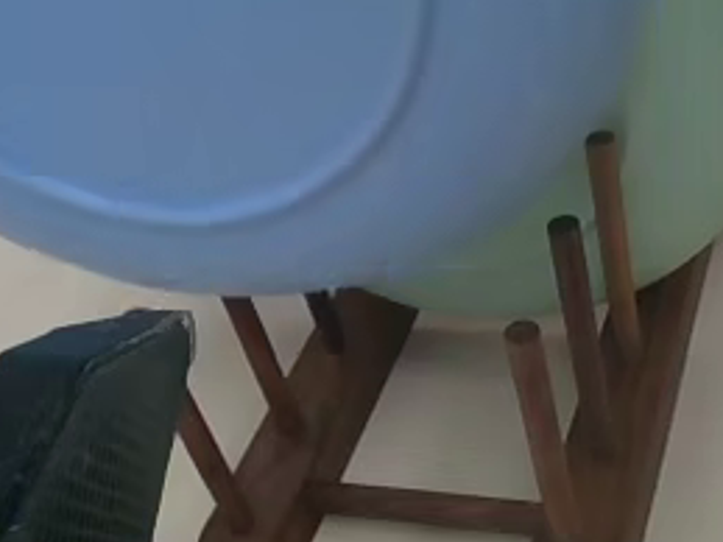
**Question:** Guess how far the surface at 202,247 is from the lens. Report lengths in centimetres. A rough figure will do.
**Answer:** Approximately 19 centimetres

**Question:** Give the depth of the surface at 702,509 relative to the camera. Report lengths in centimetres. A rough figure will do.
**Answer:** Approximately 28 centimetres

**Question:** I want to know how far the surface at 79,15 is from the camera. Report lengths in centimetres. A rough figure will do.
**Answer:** Approximately 17 centimetres

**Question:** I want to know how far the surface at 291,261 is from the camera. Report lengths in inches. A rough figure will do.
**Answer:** Approximately 8 inches

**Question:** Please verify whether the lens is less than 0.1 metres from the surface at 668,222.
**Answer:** No

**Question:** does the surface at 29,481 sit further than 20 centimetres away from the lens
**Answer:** No

